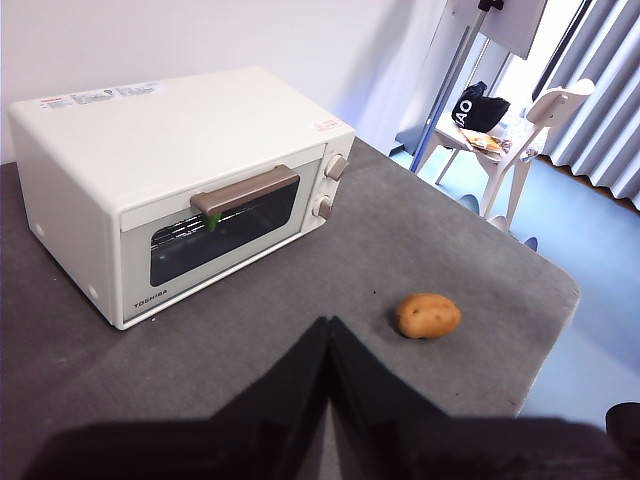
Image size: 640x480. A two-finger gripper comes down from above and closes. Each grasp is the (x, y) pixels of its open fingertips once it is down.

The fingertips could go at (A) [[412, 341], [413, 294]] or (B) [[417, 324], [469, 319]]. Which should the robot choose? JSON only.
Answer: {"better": "A", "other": "finger_hits_object"}

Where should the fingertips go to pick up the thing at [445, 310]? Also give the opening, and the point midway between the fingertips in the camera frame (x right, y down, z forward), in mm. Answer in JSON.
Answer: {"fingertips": [[405, 295], [413, 342]], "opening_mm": 83, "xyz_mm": [115, 109, 640]}

